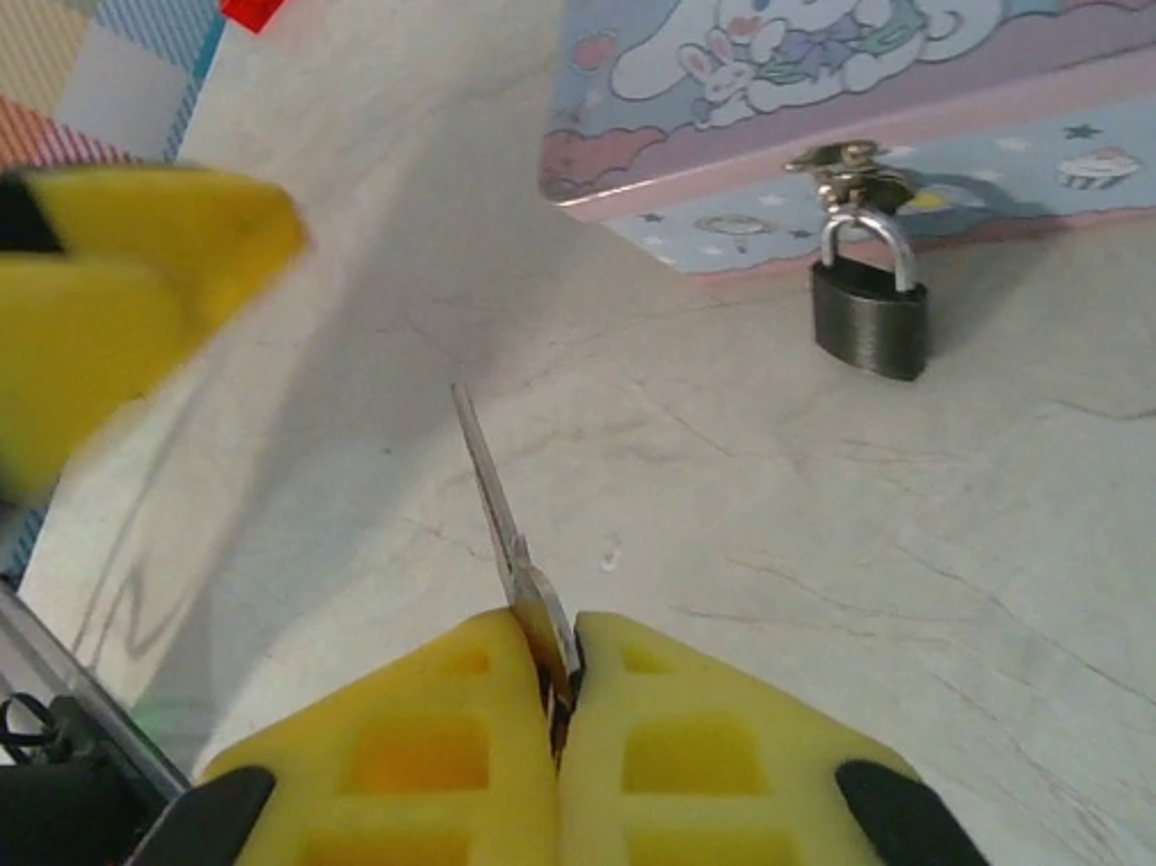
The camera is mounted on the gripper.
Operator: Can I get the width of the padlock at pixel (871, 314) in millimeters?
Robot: 29
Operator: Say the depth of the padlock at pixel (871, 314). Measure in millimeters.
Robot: 235
